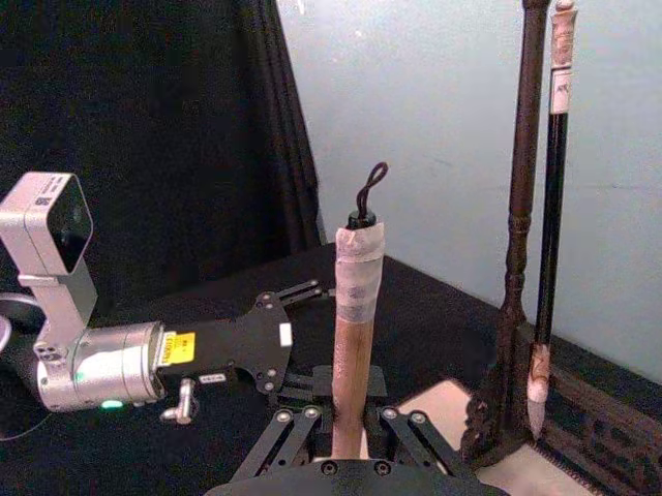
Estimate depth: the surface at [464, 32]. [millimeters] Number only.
449
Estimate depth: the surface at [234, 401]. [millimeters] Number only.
425
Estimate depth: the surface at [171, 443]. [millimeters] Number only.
385
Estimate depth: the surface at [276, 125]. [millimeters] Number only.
844
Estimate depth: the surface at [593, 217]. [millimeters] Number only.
386
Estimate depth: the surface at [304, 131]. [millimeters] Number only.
863
